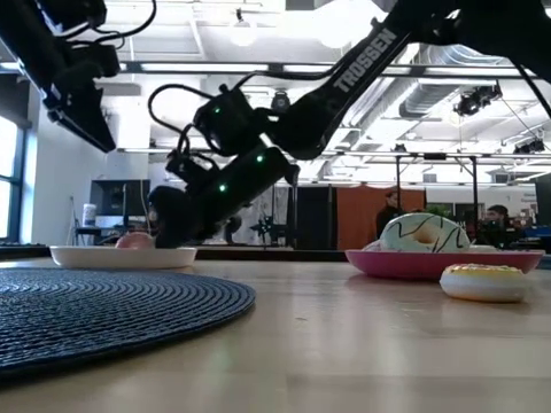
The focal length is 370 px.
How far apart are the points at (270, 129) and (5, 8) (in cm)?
34.0
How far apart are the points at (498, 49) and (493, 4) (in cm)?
6.3
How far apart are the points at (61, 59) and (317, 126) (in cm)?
33.0
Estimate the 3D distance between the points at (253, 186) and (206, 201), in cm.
6.2
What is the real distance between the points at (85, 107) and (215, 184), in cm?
19.6
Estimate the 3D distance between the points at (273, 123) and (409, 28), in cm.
19.3
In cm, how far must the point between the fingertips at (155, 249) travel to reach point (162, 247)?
2.0
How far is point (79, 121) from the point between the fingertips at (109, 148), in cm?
6.0
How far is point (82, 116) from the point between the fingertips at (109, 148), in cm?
6.1
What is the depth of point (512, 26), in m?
0.40
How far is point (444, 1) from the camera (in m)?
0.42
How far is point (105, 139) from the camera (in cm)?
50.0
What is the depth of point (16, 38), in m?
0.45
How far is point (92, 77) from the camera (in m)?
0.43
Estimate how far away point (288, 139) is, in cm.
44.9
